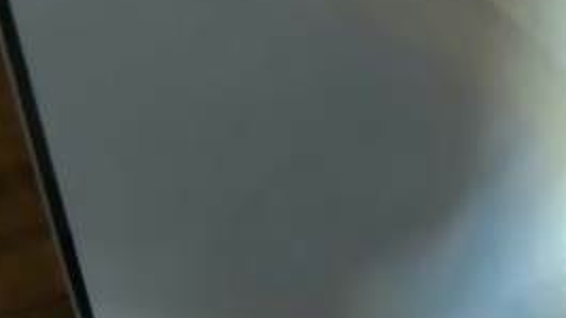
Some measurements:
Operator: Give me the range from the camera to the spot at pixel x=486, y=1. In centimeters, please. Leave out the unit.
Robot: 6
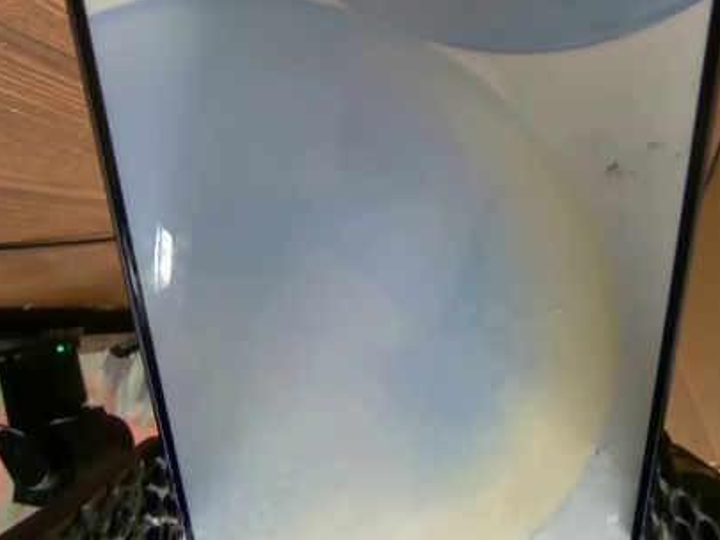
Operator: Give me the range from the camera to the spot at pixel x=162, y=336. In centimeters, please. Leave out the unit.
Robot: 8
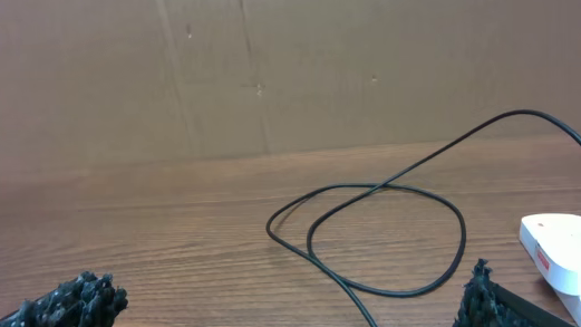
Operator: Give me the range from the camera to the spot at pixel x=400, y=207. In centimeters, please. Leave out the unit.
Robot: 45
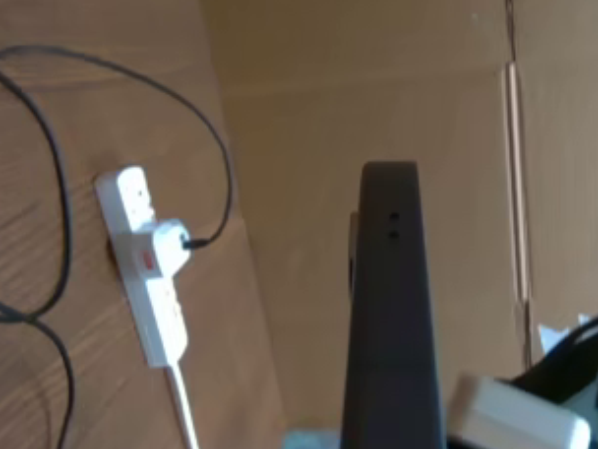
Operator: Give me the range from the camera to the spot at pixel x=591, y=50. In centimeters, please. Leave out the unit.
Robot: 88
